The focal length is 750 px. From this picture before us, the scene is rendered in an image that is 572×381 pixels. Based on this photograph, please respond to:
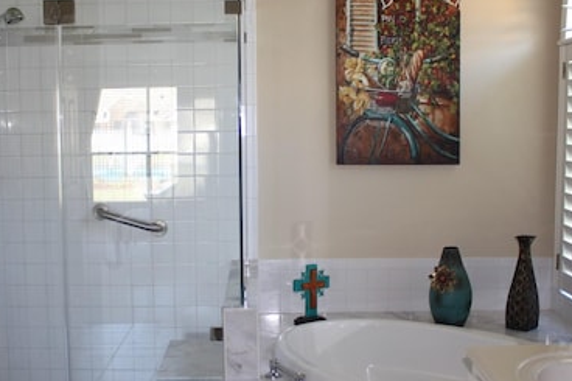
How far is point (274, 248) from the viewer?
3.73 meters

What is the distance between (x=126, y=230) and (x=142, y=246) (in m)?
0.11

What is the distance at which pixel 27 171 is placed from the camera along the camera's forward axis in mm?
3677

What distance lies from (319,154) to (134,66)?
1003mm

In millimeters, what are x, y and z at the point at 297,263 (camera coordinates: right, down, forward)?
(57, 362, 3726)

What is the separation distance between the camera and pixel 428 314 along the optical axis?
3669 millimetres

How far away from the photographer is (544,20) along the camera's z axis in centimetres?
364

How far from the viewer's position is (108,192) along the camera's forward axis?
3.71 metres

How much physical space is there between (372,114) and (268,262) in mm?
883

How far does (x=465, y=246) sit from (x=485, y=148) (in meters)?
0.49

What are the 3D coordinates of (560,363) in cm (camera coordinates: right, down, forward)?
(75, 47, 206)

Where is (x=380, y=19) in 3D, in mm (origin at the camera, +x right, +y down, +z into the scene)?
(447, -811, 3620)

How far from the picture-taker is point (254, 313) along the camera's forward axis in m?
3.04

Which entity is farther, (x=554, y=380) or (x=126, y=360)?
(x=126, y=360)

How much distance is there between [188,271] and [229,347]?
32.3 inches

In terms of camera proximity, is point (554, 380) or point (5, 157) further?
point (5, 157)

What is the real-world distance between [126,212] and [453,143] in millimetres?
1635

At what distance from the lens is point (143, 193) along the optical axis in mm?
3757

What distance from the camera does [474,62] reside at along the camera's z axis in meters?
3.65

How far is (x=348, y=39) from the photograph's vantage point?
3.62m
